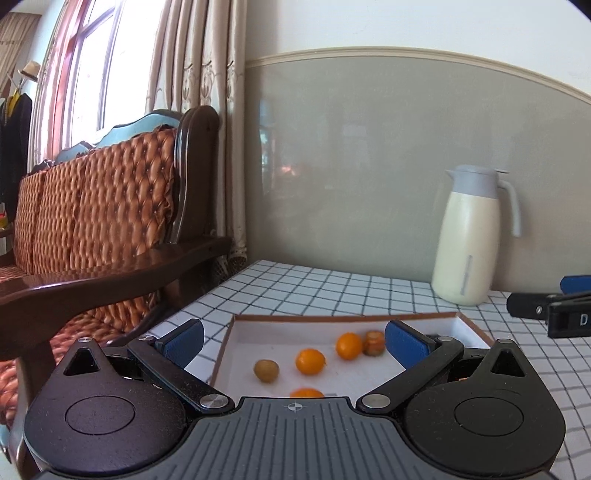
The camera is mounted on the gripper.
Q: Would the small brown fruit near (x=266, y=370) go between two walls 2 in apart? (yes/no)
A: Yes
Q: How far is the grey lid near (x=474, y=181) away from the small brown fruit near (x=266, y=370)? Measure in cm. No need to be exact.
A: 48 cm
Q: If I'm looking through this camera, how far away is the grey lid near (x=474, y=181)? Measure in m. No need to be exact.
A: 0.43 m
